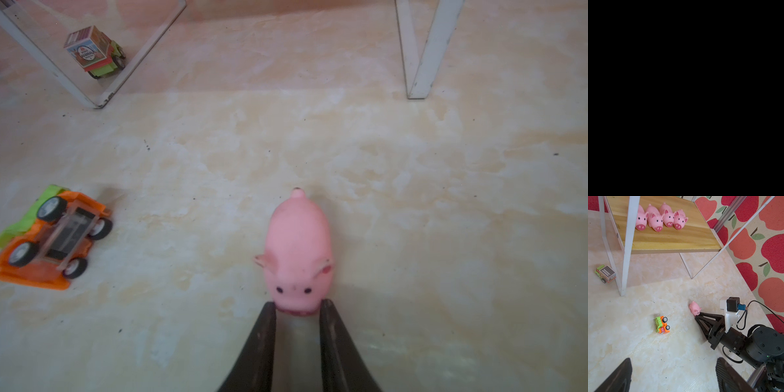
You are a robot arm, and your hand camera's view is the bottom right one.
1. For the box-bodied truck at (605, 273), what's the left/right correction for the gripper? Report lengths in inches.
left 6.8 in
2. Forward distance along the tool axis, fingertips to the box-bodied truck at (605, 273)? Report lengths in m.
~0.229 m
